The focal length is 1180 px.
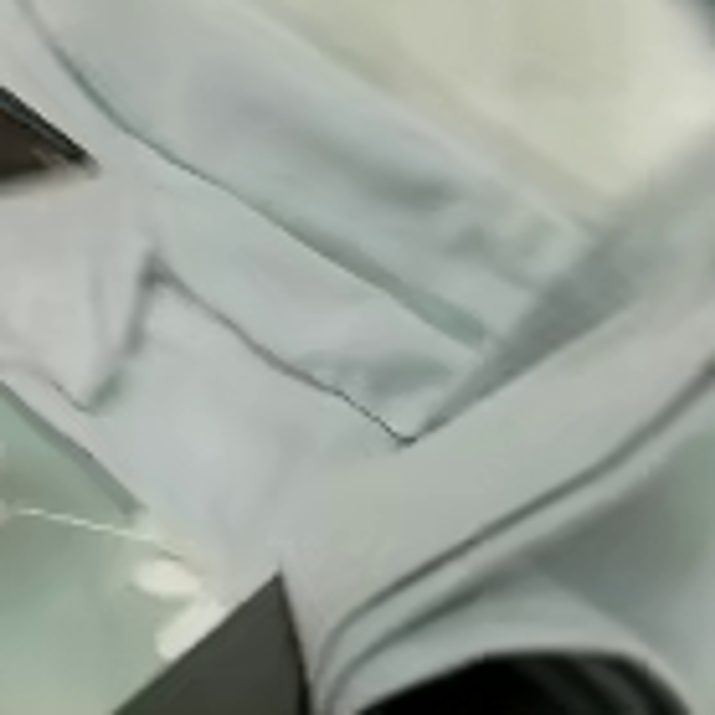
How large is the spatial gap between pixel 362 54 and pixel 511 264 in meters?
0.10

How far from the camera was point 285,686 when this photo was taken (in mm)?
145

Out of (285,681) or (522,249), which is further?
(522,249)

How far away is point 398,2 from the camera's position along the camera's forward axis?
1.377ft

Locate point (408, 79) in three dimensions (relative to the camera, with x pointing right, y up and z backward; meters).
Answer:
(0.018, 0.099, -0.419)

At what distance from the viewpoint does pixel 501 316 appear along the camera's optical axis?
40.4cm

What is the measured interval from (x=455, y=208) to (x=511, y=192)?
0.02 metres

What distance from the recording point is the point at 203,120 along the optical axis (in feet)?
1.44

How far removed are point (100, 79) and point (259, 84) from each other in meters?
0.07

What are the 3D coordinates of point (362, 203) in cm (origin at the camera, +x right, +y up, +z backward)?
(0.2, 5.5, -42.1)

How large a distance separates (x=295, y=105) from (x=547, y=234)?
10.4 cm

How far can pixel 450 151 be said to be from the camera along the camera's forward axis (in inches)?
16.18

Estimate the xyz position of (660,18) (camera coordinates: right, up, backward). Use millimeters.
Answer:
(98, 110, -386)

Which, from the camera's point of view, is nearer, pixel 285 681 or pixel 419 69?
pixel 285 681

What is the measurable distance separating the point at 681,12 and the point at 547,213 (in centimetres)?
7.6

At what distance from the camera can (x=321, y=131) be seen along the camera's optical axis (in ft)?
1.39

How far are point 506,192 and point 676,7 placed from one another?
8.0cm

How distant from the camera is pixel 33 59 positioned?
457 mm

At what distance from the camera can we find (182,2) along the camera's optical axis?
0.45 m

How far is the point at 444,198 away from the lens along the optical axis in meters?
0.41
